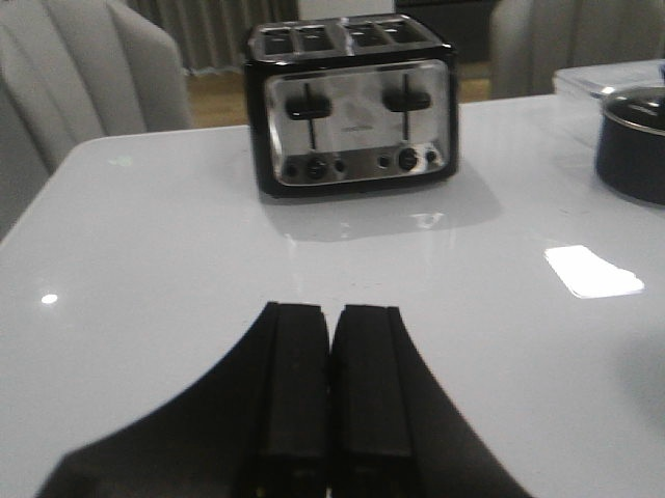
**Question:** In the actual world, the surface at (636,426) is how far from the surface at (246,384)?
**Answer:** 36cm

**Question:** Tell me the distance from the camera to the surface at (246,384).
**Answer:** 8cm

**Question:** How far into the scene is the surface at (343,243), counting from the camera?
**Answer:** 56cm

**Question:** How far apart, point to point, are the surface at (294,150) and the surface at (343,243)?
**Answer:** 13cm

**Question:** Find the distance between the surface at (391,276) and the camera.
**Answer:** 50cm

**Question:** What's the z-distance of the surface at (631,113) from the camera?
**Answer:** 60cm

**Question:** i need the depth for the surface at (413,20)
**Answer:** 69cm

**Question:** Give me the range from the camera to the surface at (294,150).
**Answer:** 61cm

